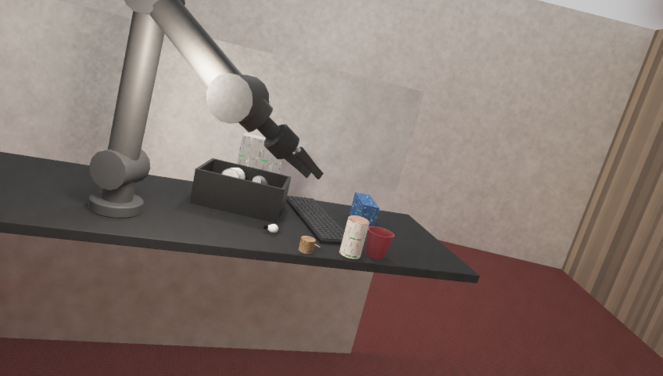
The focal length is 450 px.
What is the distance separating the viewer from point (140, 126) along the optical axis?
1217mm

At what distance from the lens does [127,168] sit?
1209 millimetres

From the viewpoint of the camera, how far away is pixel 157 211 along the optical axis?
1.35 metres

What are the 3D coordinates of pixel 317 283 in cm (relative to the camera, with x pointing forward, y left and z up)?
(223.3, 7.2, -47.6)

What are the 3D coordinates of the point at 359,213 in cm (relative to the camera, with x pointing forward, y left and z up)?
(165.6, -10.3, -9.4)

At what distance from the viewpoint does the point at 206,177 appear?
146.7 cm

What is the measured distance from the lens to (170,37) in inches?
42.76

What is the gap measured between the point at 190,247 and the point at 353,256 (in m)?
0.47

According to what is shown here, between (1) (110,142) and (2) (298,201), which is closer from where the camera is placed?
(1) (110,142)

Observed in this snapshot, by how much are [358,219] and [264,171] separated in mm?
479

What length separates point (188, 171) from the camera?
191.2 centimetres

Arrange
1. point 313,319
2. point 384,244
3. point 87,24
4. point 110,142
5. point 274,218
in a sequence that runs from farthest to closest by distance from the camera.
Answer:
point 313,319 → point 87,24 → point 274,218 → point 384,244 → point 110,142

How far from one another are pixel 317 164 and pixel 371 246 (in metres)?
0.74

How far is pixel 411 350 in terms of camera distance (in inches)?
101.67

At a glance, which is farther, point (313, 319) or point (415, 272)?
point (313, 319)

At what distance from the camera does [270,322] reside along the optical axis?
7.322ft

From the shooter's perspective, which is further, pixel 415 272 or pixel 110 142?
pixel 415 272

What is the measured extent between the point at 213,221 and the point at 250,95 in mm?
549

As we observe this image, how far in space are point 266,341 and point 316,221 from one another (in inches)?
39.32

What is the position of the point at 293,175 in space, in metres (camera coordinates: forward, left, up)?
(2.035, 0.173, 0.059)

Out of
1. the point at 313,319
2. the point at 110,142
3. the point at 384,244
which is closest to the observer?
the point at 110,142

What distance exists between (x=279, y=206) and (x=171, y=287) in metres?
0.89

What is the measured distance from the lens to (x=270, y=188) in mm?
1471
